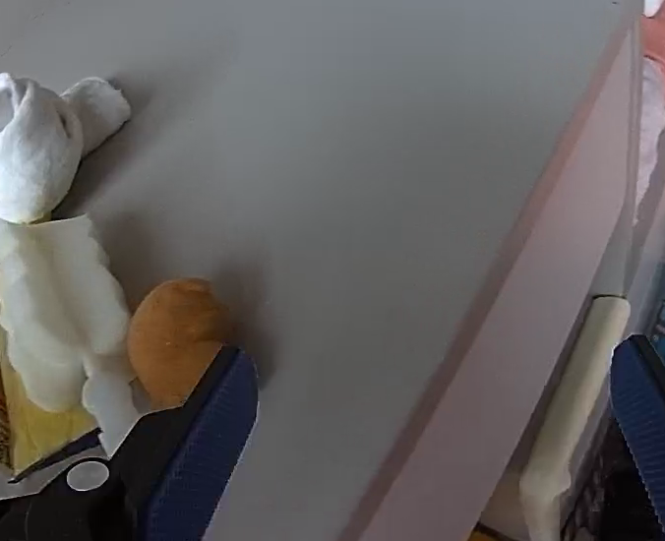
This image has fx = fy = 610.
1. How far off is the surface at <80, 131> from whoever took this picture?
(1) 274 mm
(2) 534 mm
1
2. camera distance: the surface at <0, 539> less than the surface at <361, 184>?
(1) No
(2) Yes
2
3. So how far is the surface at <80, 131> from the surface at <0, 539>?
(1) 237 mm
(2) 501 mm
1
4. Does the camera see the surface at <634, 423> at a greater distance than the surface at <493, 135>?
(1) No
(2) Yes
1
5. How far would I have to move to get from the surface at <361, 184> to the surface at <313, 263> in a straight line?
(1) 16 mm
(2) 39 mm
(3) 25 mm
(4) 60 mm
2
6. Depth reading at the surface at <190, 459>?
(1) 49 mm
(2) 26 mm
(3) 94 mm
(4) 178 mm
3
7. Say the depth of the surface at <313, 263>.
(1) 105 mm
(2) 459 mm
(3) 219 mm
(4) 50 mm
3
